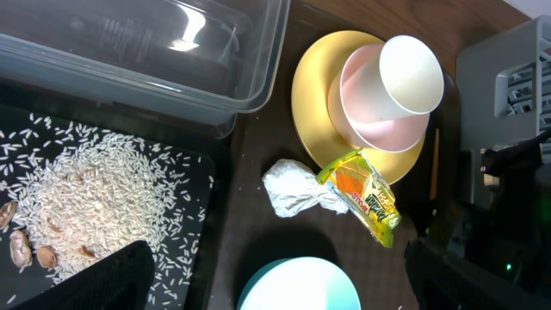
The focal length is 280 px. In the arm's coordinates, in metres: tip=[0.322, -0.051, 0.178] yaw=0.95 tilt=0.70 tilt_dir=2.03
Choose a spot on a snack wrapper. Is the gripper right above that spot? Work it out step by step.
Snack wrapper: at (350, 177)
Going straight down, the gripper lands at: (204, 217)
Error right in the image ≈ 0.135 m
Error up in the image ≈ 0.040 m
Image right, in the arm's axes = (cos(yaw), sin(yaw)) = (cos(0.95), sin(0.95)) = (0.582, 0.813)
Image up, in the arm's axes = (-sin(yaw), cos(yaw)) = (-0.813, 0.582)
Move = error right × image right + error up × image up = 0.135 × (0.582, 0.813) + 0.040 × (-0.813, 0.582) = (0.046, 0.133) m
Goal = tip + move = (0.322, -0.051) + (0.046, 0.133) = (0.368, 0.082) m
Distance to move = √(0.046² + 0.133²) = 0.141 m
Lined up (within 0.02 m)? 0.141 ≥ 0.02, so no
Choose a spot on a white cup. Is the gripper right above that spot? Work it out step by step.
White cup: at (393, 90)
Going straight down, the gripper lands at: (204, 217)
Error right in the image ≈ 0.149 m
Error up in the image ≈ 0.115 m
Image right, in the arm's axes = (cos(yaw), sin(yaw)) = (cos(0.95), sin(0.95)) = (0.582, 0.813)
Image up, in the arm's axes = (-sin(yaw), cos(yaw)) = (-0.813, 0.582)
Move = error right × image right + error up × image up = 0.149 × (0.582, 0.813) + 0.115 × (-0.813, 0.582) = (-0.007, 0.188) m
Goal = tip + move = (0.322, -0.051) + (-0.007, 0.188) = (0.315, 0.137) m
Distance to move = √((-0.007)² + 0.188²) = 0.188 m
Lined up (within 0.02 m)? 0.188 ≥ 0.02, so no
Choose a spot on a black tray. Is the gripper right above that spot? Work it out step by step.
Black tray: at (21, 99)
Going straight down, the gripper lands at: (204, 217)
Error right in the image ≈ -0.147 m
Error up in the image ≈ 0.094 m
Image right, in the arm's axes = (cos(yaw), sin(yaw)) = (cos(0.95), sin(0.95)) = (0.582, 0.813)
Image up, in the arm's axes = (-sin(yaw), cos(yaw)) = (-0.813, 0.582)
Move = error right × image right + error up × image up = -0.147 × (0.582, 0.813) + 0.094 × (-0.813, 0.582) = (-0.162, -0.065) m
Goal = tip + move = (0.322, -0.051) + (-0.162, -0.065) = (0.160, -0.116) m
Distance to move = √((-0.162)² + (-0.065)²) = 0.175 m
Lined up (within 0.02 m)? 0.175 ≥ 0.02, so no
